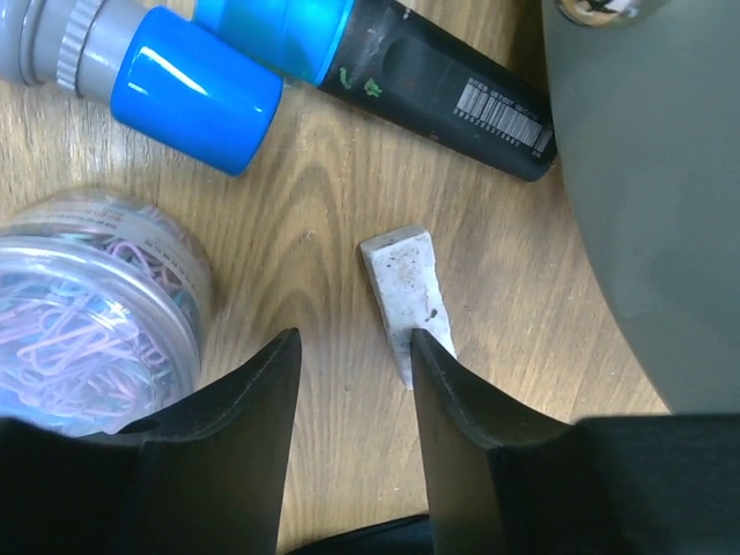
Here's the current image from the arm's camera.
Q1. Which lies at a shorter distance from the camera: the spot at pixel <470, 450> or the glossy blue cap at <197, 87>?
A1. the spot at pixel <470, 450>

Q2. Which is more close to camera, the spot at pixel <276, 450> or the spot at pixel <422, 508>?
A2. the spot at pixel <276, 450>

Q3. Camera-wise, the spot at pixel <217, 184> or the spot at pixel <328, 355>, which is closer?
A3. the spot at pixel <217, 184>

